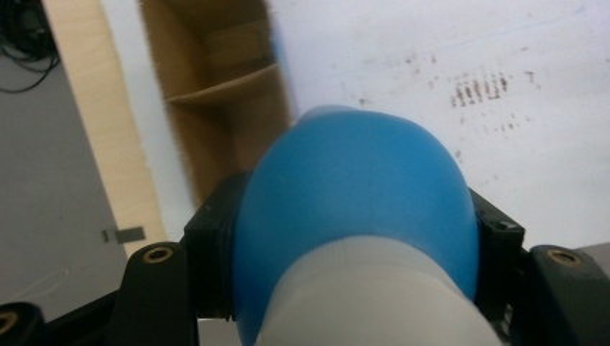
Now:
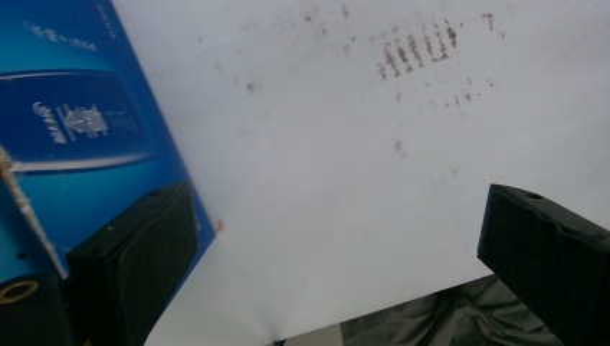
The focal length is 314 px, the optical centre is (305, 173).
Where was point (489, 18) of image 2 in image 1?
[531, 74]
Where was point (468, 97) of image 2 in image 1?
[510, 126]
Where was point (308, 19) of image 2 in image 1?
[408, 62]
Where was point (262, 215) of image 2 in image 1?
hidden
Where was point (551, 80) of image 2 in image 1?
[571, 121]
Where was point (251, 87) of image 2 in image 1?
[362, 101]
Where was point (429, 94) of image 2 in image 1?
[484, 121]
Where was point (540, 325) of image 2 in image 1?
hidden
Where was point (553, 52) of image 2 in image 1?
[573, 102]
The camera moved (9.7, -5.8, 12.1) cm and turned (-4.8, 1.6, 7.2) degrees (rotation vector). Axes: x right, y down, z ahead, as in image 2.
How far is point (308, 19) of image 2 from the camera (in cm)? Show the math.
Same point in image 1: (408, 62)
Lens distortion: small
Without the rotation = (408, 62) rotated by (4.8, -1.6, -7.2) degrees = (385, 21)
Parallax in x = 385 - 308 = 77 px
Pixels from centre = 385 - 305 = 80 px
Depth = (focal length * move right - pixels from centre * move ahead) / parallax = (314 * 9.7 - 80 * 12.1) / 77 = (3045.8 - 968) / 77 = 2077.8 / 77 = 27.0 cm
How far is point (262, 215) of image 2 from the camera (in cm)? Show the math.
Same point in image 1: hidden, so can't triangulate
Estimated depth ~ 30.4 cm
